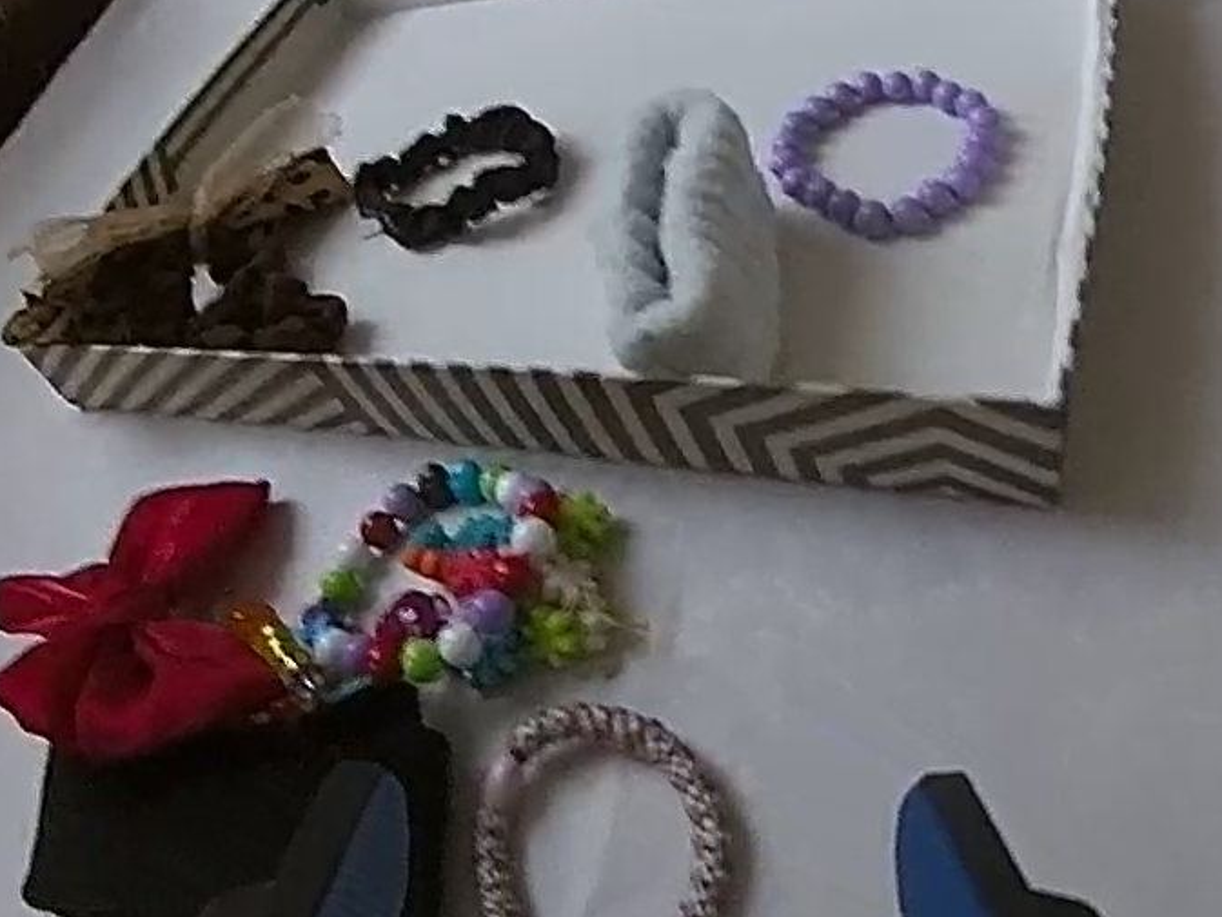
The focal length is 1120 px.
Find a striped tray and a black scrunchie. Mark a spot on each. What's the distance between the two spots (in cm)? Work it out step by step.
Striped tray: pixel (977, 449), depth ≈ 21.5 cm
Black scrunchie: pixel (503, 129), depth ≈ 34.5 cm
Difference in the image plane ≈ 15.7 cm
Depth difference = 34.5 - 21.5 = 13.0 cm
Straight-line distance = sqrt(difference in the image plane^2 + depth difference^2) = sqrt(15.7^2 + 13.0^2) = 20.4 cm
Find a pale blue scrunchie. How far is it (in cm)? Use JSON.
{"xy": [685, 235], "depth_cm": 24.4}
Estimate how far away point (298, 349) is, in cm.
30.9
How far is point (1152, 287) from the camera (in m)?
0.251
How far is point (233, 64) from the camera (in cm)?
40.4
